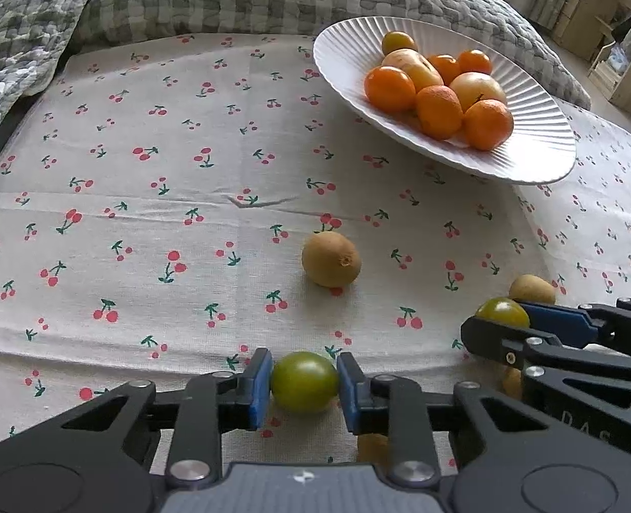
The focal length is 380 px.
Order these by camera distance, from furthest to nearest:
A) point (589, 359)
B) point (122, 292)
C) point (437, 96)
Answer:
point (437, 96)
point (122, 292)
point (589, 359)

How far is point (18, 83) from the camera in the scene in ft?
0.66

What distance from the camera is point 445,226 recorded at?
227mm

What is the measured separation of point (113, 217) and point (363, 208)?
14.7cm

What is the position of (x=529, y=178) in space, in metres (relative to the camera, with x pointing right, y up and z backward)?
(0.130, 0.048, -0.202)

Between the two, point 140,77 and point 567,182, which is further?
point 567,182

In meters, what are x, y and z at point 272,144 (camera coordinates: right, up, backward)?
(-0.028, 0.074, -0.242)

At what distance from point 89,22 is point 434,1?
353 millimetres

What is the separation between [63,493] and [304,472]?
1.70 inches

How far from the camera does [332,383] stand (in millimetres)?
138

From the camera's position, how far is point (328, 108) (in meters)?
0.27

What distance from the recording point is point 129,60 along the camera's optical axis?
282 millimetres

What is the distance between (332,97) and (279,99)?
0.04 m

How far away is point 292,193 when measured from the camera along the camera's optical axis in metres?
0.22

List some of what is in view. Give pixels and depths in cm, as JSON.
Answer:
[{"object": "green fruit", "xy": [305, 384], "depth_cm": 13.5}]

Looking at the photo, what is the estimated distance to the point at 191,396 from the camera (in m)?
0.09

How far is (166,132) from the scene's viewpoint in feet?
0.78

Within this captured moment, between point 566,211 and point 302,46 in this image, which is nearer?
point 566,211
